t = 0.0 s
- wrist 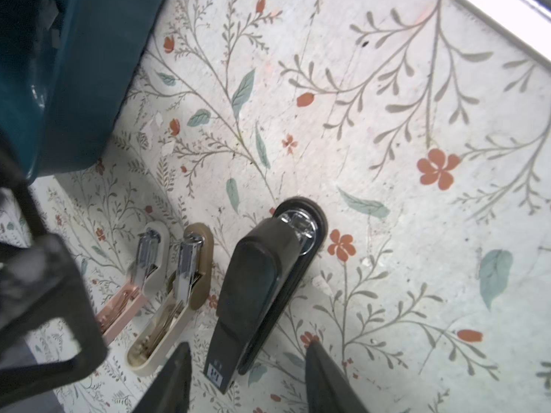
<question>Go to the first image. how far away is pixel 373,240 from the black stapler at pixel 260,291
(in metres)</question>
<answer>approx. 0.077 m</answer>
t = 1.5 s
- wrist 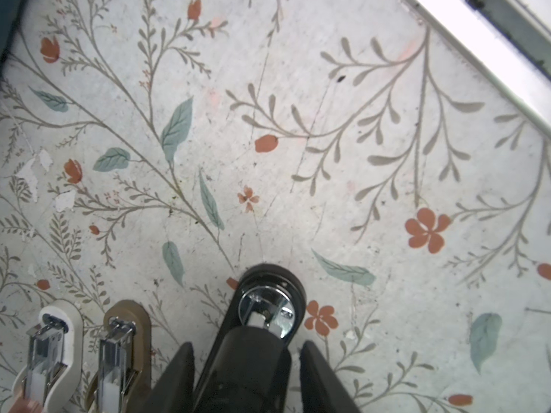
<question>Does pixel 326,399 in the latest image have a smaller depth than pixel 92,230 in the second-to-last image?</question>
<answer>yes</answer>
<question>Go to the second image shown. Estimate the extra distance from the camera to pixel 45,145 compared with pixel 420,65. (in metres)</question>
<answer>approx. 0.021 m</answer>
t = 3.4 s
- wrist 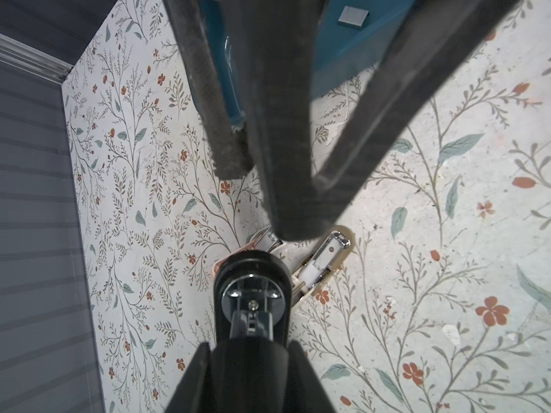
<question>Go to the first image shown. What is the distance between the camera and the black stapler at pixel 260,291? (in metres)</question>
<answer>approx. 0.122 m</answer>
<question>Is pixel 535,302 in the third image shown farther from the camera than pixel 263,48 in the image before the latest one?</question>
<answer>yes</answer>
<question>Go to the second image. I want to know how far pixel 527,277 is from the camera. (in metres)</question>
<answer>approx. 0.121 m</answer>
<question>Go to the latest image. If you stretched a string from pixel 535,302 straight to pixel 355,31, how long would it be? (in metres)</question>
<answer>approx. 0.241 m</answer>
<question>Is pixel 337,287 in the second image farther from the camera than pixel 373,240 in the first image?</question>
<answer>no</answer>
